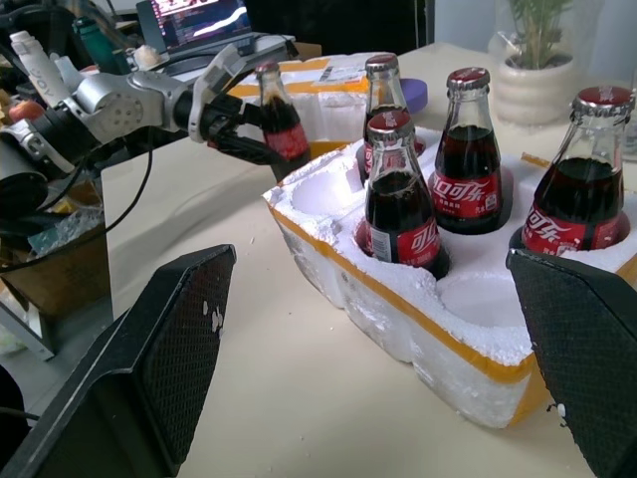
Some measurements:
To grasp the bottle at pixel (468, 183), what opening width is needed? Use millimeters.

42

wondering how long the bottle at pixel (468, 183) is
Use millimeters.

120

